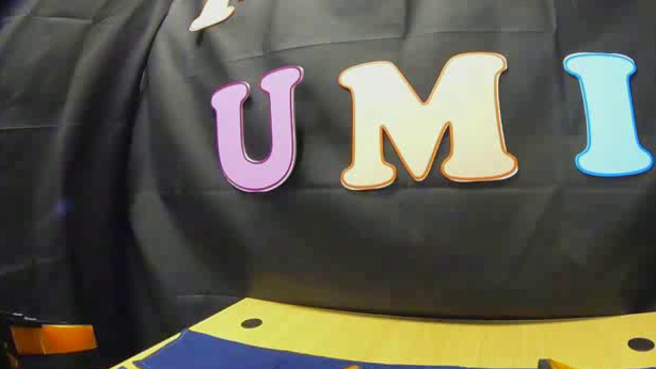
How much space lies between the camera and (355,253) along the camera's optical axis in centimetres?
67.5

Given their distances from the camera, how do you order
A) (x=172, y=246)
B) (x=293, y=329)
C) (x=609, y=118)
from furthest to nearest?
(x=172, y=246), (x=293, y=329), (x=609, y=118)

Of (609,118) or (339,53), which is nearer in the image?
(609,118)

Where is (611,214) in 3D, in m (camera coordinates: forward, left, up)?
(0.455, -0.504, -0.052)

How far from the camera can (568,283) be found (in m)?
0.50

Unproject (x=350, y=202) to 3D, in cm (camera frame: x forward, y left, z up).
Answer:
(67.1, -4.4, -3.9)

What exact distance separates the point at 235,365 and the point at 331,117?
0.56m

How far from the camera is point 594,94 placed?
46.1cm

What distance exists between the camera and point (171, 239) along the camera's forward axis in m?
0.90

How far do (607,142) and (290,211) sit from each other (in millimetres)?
652

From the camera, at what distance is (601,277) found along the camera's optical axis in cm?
46.6

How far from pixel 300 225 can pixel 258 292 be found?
24.2 centimetres

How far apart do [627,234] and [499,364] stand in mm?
374

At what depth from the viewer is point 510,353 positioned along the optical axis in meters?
0.43

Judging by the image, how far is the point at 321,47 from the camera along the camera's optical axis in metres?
0.69

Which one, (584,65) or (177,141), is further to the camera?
(177,141)

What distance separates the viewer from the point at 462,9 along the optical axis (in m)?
0.57

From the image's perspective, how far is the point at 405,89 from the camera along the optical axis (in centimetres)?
61.8

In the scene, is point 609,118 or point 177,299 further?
point 177,299

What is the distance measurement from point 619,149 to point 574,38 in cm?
26.6

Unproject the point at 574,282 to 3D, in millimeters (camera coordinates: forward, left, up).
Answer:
(491, -453, -208)

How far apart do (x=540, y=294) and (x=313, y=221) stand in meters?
0.49

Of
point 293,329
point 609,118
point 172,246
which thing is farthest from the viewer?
point 172,246
